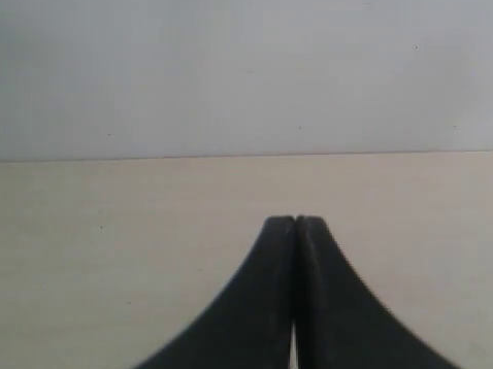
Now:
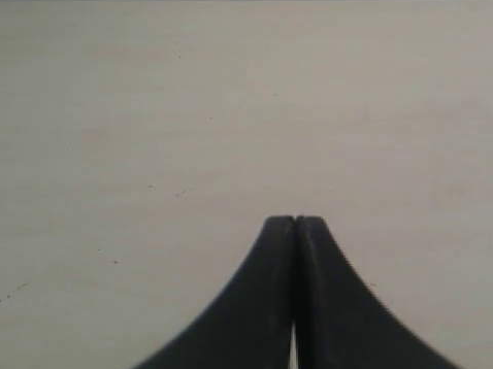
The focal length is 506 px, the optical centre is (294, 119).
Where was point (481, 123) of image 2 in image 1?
[401, 293]
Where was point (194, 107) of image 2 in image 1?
[111, 286]
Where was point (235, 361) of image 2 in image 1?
on the gripper
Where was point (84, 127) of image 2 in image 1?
out of view
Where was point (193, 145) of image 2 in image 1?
[106, 336]
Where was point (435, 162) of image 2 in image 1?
hidden
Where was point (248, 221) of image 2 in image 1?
out of view
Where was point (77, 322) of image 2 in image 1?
out of view
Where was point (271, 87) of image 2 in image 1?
[195, 257]
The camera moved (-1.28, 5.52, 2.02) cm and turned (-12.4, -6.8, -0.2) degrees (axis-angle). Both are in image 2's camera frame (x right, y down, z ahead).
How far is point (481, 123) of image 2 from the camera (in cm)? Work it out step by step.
In image 1: (401, 293)
Lens distortion: small
With the camera's turn undone = (401, 293) rotated by (12.4, 6.8, 0.2) degrees = (458, 181)
Shift in y = 181 − 123 = 58 px
Pixels from centre = 181 − 119 = 62 px
Depth = (focal length × move down − pixels from centre × move ahead) / shift = (506 × 5.52 − 62 × 2.02) / 58 = (2793.12 − 125.24) / 58 = 2667.88 / 58 = 46.0 cm
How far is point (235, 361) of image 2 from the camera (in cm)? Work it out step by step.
In image 1: it moves with the camera, so can't triangulate
Depth by eye ≈ 6.3 cm
